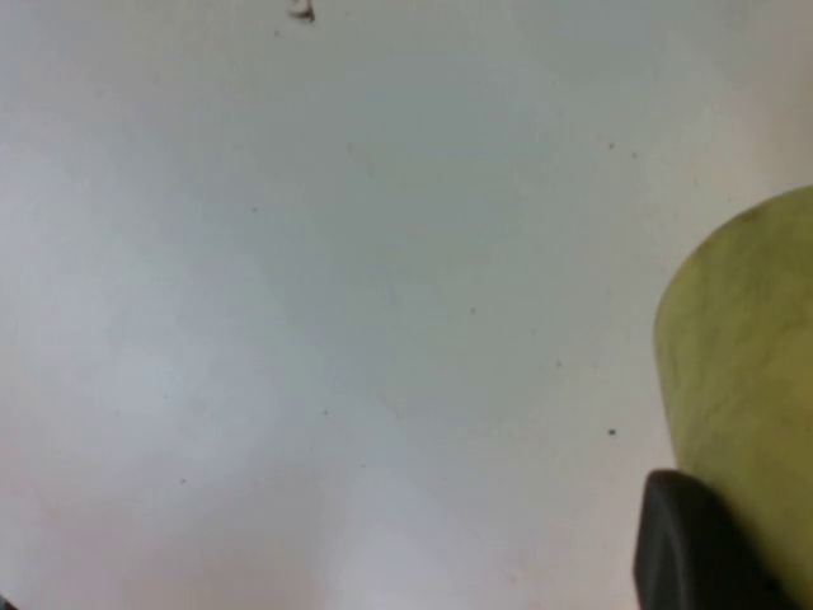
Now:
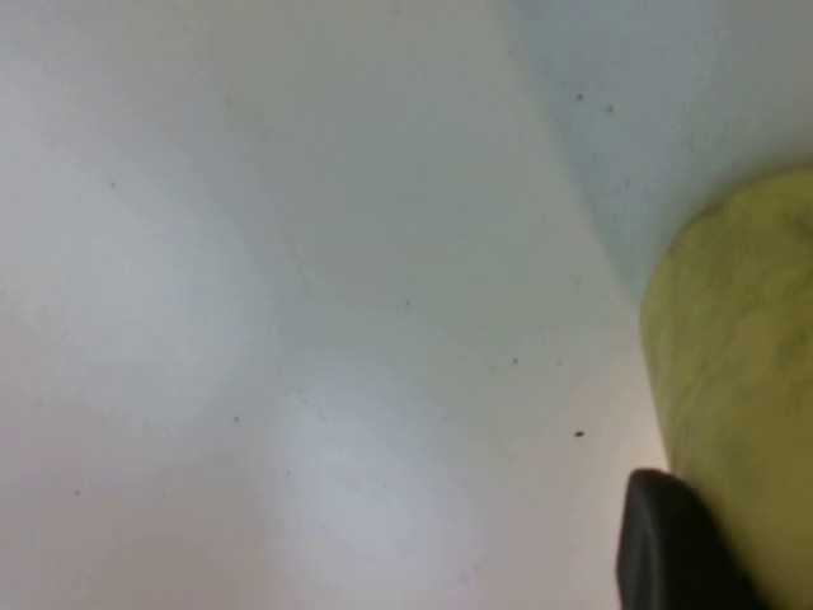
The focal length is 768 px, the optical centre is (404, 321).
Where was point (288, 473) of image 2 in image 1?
[363, 466]
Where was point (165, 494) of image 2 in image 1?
[256, 484]
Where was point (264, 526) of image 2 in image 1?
[337, 518]
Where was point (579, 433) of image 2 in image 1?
[612, 432]
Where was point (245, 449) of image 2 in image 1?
[329, 442]
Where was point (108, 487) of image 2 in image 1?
[209, 475]
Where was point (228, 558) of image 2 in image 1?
[302, 549]
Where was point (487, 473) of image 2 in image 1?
[533, 472]
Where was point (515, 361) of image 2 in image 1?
[560, 367]
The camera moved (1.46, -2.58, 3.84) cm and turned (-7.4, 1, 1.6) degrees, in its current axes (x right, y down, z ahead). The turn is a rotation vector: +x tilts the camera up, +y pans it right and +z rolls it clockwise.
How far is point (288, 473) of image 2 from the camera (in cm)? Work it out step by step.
Same point in image 1: (363, 466)
Lens distortion: small
Without the rotation = (363, 466) rotated by (7.4, -1, -1.6) degrees = (353, 367)
Shift in y = 367 - 473 = -106 px
Pixels from centre = 367 - 321 = 46 px
Depth = (focal length * move down - pixels from centre * move ahead) / shift = (768 * (-2.58) - 46 * 3.84) / (-106) = (-1981.44 - 176.64) / (-106) = -2158.08 / (-106) = 20.4 cm
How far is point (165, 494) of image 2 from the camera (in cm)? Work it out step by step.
Same point in image 1: (256, 484)
Lens distortion: small
Without the rotation = (256, 484) rotated by (7.4, -1, -1.6) degrees = (248, 387)
Shift in y = 387 - 494 = -107 px
Pixels from centre = 387 - 321 = 66 px
Depth = (focal length * move down - pixels from centre * move ahead) / shift = (768 * (-2.58) - 66 * 3.84) / (-107) = (-1981.44 - 253.44) / (-107) = -2234.88 / (-107) = 20.9 cm
